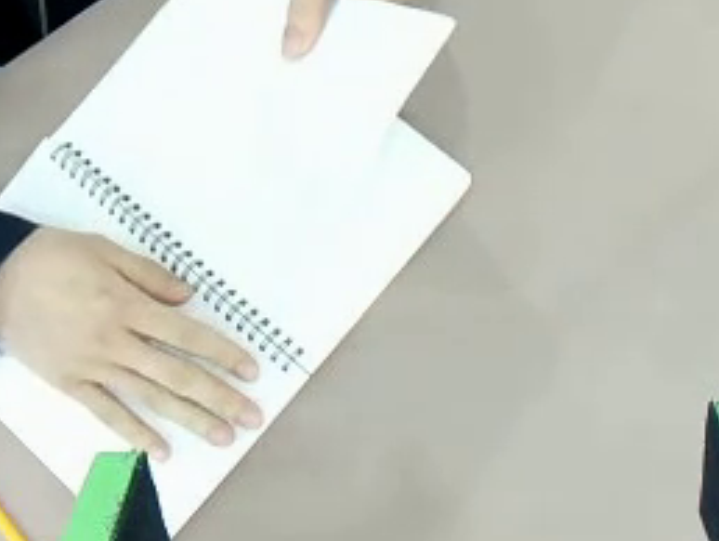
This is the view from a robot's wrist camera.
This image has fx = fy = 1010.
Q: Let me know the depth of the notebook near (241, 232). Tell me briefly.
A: Roughly 56.3 cm.
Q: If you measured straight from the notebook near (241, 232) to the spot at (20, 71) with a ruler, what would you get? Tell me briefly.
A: About 17.7 cm, straight-line.
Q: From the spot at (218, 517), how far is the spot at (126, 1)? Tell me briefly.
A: Straight line: 31.0 cm.
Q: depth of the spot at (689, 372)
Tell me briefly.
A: Roughly 53.2 cm from the viewpoint.
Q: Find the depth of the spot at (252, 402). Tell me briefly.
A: About 54.6 cm.
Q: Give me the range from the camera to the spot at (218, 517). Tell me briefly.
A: Roughly 55.0 cm from the viewpoint.
